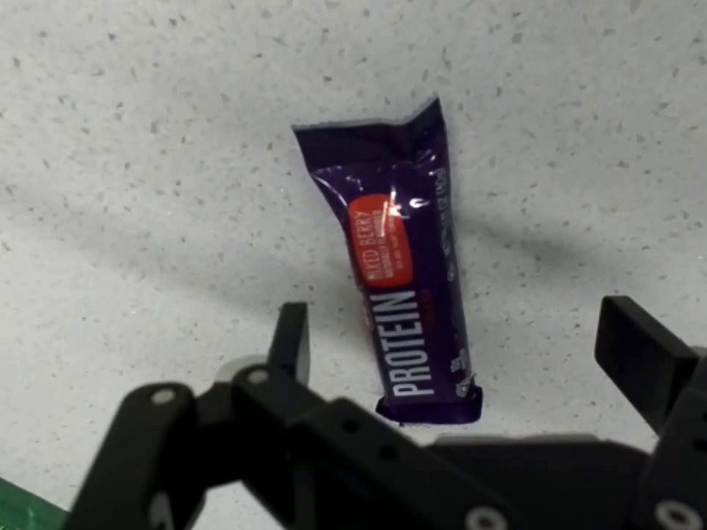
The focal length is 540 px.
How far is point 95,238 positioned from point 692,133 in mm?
222

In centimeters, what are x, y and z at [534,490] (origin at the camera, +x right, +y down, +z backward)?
(2.8, 3.5, -8.3)

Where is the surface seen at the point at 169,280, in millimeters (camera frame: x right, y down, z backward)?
(-77, 7, -227)

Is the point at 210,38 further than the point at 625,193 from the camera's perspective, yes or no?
No

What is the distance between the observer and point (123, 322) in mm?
242

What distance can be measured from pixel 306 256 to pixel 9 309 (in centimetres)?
14.1

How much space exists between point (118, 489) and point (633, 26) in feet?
0.581

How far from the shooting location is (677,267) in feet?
0.676

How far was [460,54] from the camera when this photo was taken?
0.550 feet

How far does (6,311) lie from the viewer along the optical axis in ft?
0.796

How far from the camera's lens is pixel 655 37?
0.529 feet

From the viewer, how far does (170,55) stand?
0.571ft

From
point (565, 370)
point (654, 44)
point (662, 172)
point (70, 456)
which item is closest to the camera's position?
point (654, 44)

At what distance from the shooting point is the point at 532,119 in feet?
0.583

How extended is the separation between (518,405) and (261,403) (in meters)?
0.184

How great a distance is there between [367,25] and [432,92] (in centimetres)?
2.9

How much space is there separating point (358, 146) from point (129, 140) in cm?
8.4

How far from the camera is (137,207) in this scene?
0.207m

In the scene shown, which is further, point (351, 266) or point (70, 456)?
point (70, 456)

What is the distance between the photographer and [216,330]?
0.241 metres

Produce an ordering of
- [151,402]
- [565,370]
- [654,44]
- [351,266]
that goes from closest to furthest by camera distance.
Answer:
[151,402], [654,44], [351,266], [565,370]

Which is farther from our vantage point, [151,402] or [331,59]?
[331,59]

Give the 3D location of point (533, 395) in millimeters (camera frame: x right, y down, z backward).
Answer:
(83, 61, -250)
